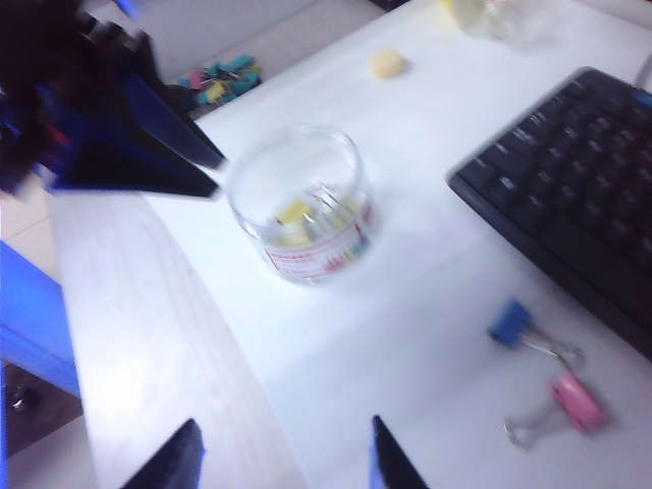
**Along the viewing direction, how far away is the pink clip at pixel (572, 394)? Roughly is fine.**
The camera is separated from the pink clip at pixel (572, 394) by 10in.

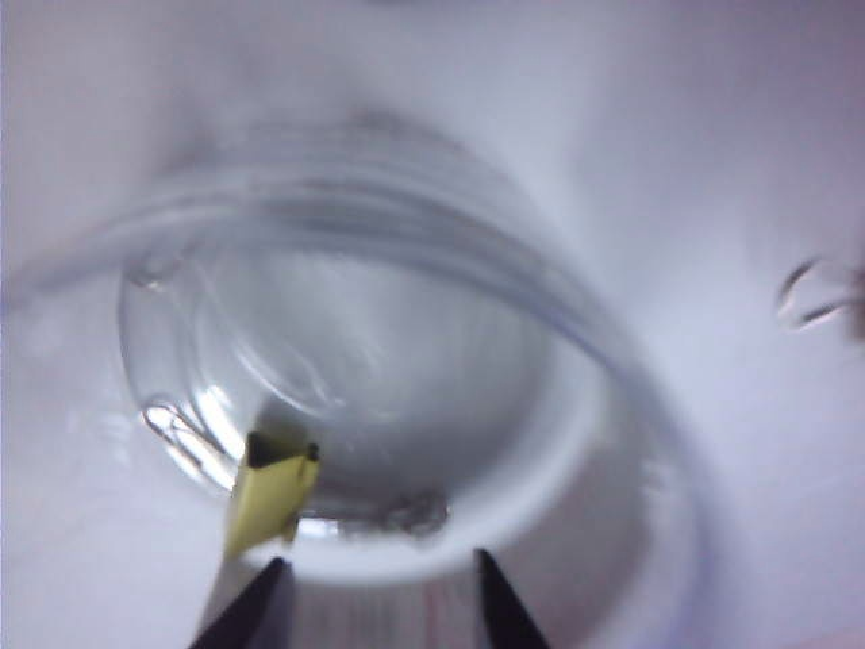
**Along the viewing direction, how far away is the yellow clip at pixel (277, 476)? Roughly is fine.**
The camera is separated from the yellow clip at pixel (277, 476) by 5in.

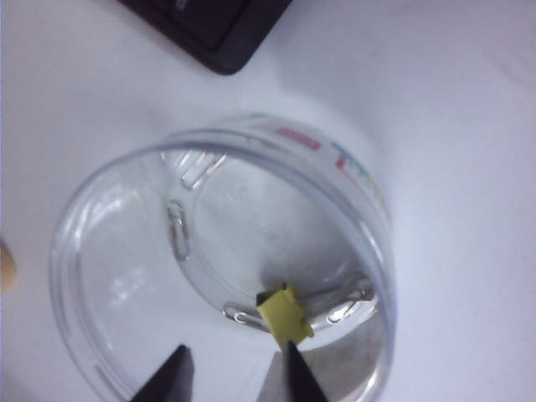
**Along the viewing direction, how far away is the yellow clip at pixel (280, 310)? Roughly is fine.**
The camera is separated from the yellow clip at pixel (280, 310) by 6in.

